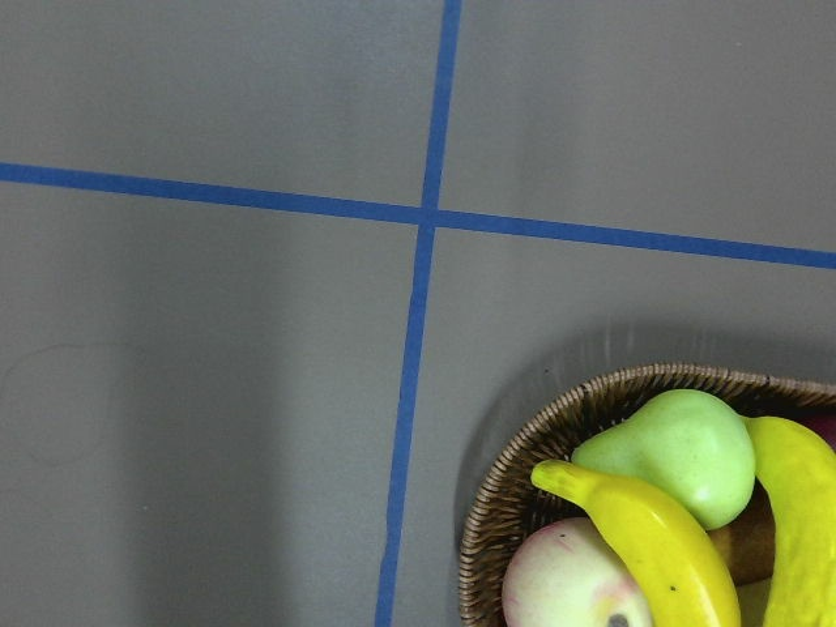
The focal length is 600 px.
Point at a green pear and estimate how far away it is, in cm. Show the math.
Location: (674, 444)
Edges: (656, 486), (702, 392)
Span in the image = sqrt((702 - 656)^2 + (486 - 392)^2) = 105 px
True span ≈ 5.5 cm
Depth = focal length * true span / span in the image = 600 * 5.5 / 105 = 31.4 cm
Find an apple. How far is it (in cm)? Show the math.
Location: (567, 583)
Edges: (506, 572), (627, 572)
Span in the image = 627 - 506 = 121 px
True span ≈ 6.3 cm
Depth = focal length * true span / span in the image = 600 * 6.3 / 121 = 31.2 cm
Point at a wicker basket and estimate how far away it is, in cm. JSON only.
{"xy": [503, 497], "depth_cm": 33.1}
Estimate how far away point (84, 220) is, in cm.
33.2
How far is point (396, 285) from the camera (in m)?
0.351
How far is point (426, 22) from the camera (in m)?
0.343
